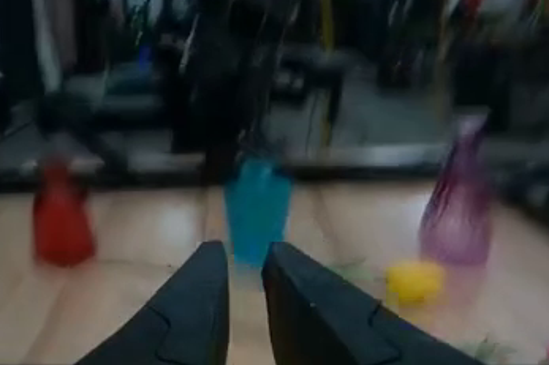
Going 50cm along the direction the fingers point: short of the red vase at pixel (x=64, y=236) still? no
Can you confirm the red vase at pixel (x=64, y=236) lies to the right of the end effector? no
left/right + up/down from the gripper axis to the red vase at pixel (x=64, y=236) 15.3cm left / 19.1cm down
